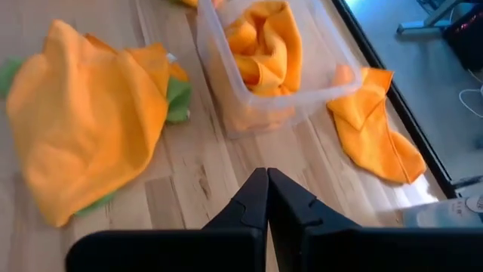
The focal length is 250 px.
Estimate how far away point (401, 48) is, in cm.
222.7
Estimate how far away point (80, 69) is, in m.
0.324
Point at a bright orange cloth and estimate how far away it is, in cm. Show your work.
Position in the image: (87, 104)
Edges: (42, 212), (112, 49)
Size in the image = √((112 − 42)² + (212 − 49)²) = 177 px
Actual size ≈ 23.9 cm
Depth = focal length × actual size / size in the image = 250 × 23.9 / 177 = 33.8 cm
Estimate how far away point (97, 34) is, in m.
0.423
